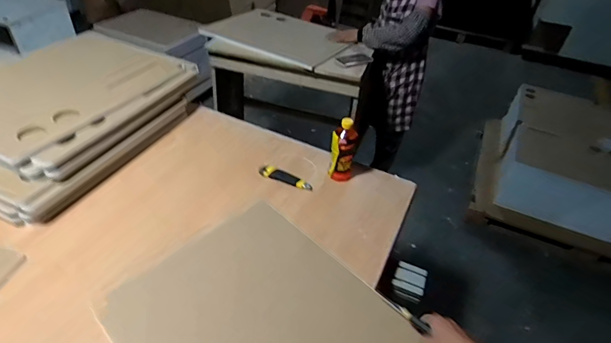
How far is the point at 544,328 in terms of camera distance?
184.4 centimetres

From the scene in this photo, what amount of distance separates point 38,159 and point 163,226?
33.0cm

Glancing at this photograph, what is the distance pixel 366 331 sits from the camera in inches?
40.07

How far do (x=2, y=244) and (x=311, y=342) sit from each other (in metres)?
0.781

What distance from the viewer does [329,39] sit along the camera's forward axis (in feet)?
6.408

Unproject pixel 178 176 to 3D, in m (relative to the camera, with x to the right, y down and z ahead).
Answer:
(-0.361, 0.014, 1.109)

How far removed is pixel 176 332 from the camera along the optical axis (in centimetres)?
95.1

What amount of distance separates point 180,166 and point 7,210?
0.416 metres

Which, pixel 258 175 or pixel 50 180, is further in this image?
pixel 258 175

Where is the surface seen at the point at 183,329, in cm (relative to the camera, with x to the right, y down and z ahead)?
(-29.9, 38.8, 95.7)

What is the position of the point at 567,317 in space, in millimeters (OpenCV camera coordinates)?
(1265, 708, 1884)

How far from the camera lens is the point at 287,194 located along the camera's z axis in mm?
1114

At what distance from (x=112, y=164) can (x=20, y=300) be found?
383 millimetres

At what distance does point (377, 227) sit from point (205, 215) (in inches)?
18.51

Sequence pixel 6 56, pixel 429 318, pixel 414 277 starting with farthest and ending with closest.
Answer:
1. pixel 6 56
2. pixel 414 277
3. pixel 429 318

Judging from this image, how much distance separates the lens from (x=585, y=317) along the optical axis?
1.888m

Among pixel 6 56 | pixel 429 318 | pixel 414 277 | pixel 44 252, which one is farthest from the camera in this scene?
pixel 6 56

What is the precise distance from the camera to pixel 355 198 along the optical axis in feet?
3.700

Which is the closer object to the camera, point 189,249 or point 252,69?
point 189,249

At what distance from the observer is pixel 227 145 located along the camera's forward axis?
124.3cm

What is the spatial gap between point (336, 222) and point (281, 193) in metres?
0.178

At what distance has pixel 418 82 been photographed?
2070mm
